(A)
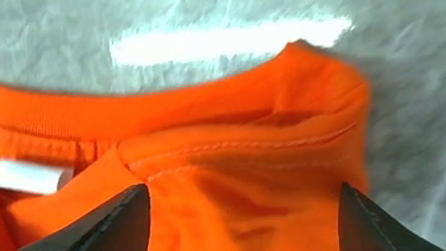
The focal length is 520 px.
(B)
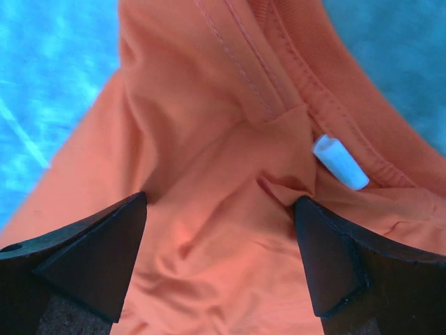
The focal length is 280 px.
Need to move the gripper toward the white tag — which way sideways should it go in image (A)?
Left.
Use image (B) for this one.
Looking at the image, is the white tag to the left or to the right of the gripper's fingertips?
Right.
